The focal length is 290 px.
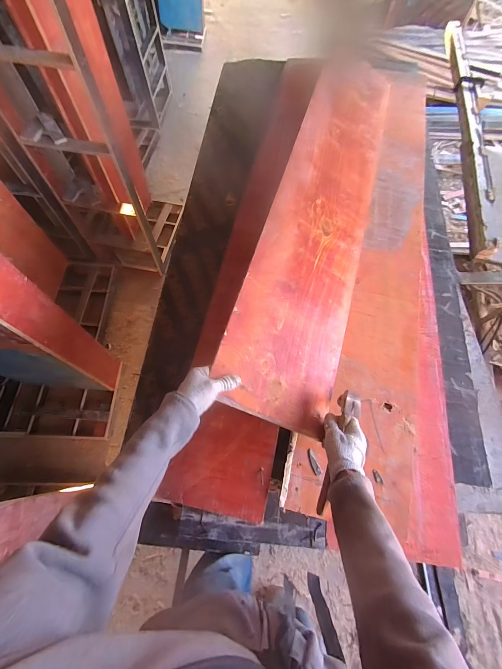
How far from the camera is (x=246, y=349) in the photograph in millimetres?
593

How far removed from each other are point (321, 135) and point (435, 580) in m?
1.872

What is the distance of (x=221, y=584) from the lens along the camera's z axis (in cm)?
61.3

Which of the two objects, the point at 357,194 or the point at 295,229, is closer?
the point at 295,229

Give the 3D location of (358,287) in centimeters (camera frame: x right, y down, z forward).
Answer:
(31.7, -13.8, 84.5)

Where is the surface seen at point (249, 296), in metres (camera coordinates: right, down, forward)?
(-0.003, -0.084, 0.628)

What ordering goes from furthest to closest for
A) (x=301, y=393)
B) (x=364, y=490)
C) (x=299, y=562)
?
(x=299, y=562) → (x=301, y=393) → (x=364, y=490)

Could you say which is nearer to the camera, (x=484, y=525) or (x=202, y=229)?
(x=202, y=229)

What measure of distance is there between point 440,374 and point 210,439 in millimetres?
646

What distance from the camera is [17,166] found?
136.3cm

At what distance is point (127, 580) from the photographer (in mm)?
1213

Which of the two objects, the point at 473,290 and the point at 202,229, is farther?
the point at 473,290

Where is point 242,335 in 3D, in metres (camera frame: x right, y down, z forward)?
(-0.017, 0.003, 0.594)

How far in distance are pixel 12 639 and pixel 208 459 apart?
1.493 feet

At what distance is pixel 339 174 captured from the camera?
906 millimetres

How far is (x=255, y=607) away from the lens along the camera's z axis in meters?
0.484

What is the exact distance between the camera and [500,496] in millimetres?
739

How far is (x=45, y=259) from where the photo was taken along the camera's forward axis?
5.166ft

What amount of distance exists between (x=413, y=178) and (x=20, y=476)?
2127mm

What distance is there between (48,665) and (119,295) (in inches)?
70.94

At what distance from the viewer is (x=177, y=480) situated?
0.657 m

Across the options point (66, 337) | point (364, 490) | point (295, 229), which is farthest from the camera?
point (66, 337)

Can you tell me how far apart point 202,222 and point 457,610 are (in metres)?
1.902
